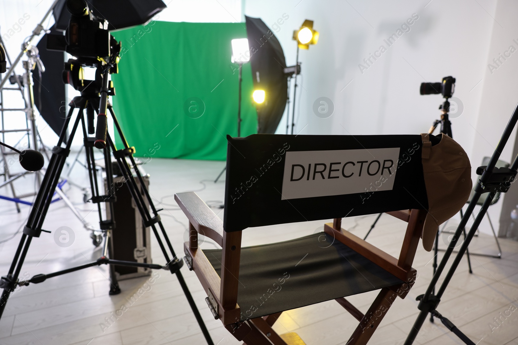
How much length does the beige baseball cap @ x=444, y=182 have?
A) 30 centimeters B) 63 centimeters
A)

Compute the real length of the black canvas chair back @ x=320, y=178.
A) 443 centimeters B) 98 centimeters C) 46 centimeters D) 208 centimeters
C)

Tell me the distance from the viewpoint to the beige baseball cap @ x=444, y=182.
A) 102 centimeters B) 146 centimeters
A)

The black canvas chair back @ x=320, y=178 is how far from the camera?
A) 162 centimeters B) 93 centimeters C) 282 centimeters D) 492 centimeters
B)

